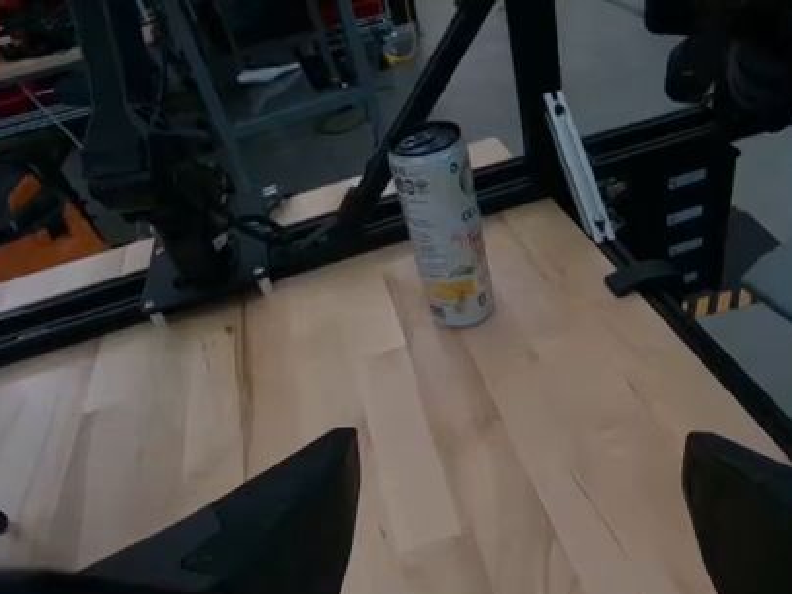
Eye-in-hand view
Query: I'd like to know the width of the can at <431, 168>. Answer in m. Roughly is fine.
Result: The can at <431, 168> measures 0.06 metres across.
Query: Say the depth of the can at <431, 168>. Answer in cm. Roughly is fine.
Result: Measured from the camera, the can at <431, 168> is 43 centimetres away.
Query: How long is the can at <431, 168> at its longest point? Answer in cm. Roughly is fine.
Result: In the real world, the longest dimension of the can at <431, 168> is about 16 centimetres.
